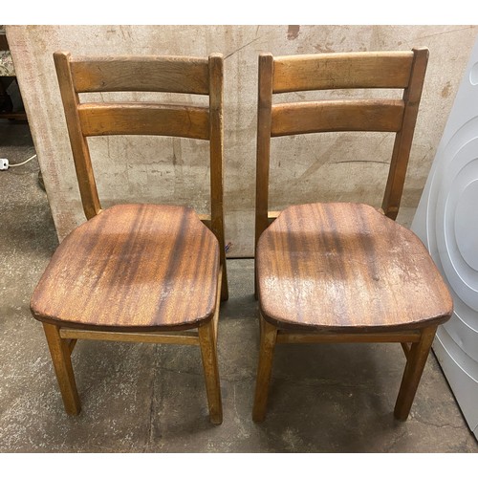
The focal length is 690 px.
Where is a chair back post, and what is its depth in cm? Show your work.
Pixel: (216, 157)
Edge pixels: (214, 54), (222, 298)
Size in the image = √((222 - 214)² + (298 - 54)²) = 244 px
True size ≈ 58.3 cm
Distance from the camera = focal length × true size / size in the image = 690 × 58.3 / 244 = 164.9 cm
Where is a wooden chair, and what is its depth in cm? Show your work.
Pixel: (137, 239)
Edge pixels: (76, 411), (145, 58)
Size in the image = √((145 - 76)² + (411 - 58)²) = 360 px
True size ≈ 83.7 cm
Distance from the camera = focal length × true size / size in the image = 690 × 83.7 / 360 = 160.4 cm
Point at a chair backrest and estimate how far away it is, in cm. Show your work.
Pixel: (143, 113)
Edge pixels: (59, 86), (222, 136)
Size in the image = √((222 - 59)² + (136 - 86)²) = 170 px
True size ≈ 40.1 cm
Distance from the camera = focal length × true size / size in the image = 690 × 40.1 / 170 = 162.8 cm
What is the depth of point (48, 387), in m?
1.863
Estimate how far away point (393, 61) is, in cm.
158.6
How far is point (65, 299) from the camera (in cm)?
153.3
